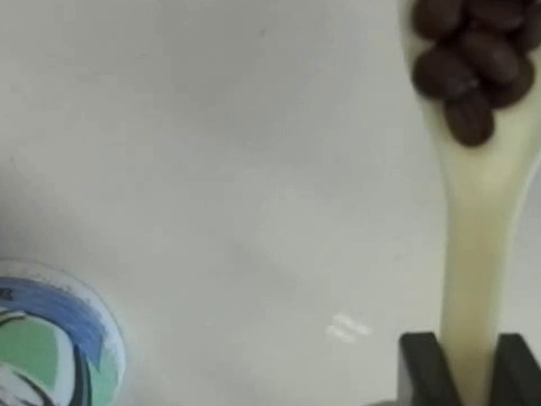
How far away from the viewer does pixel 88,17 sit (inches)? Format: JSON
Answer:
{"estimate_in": 8.9}
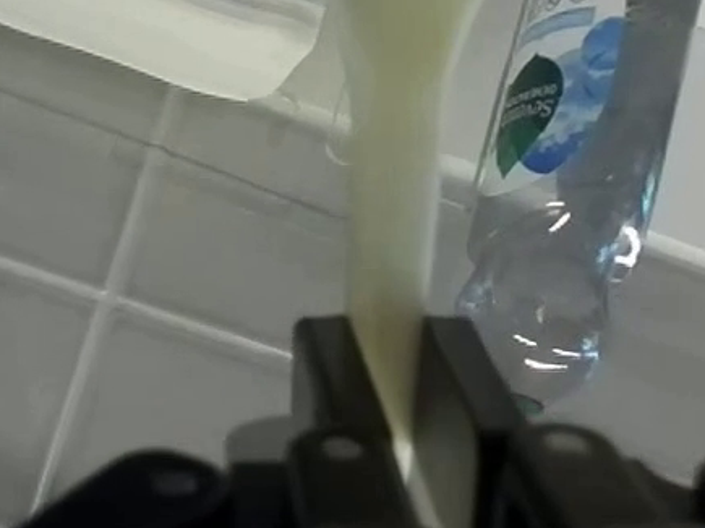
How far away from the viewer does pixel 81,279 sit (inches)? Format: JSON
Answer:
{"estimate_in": 18.7}
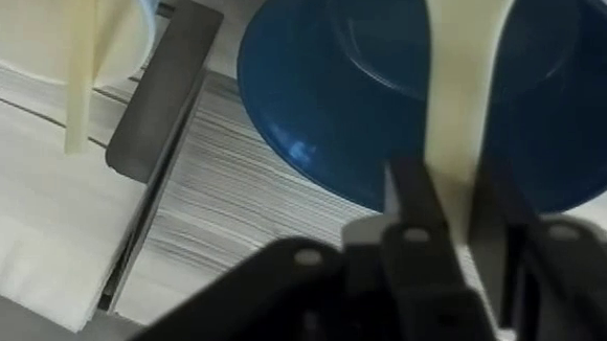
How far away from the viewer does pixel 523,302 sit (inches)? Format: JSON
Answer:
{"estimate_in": 5.2}
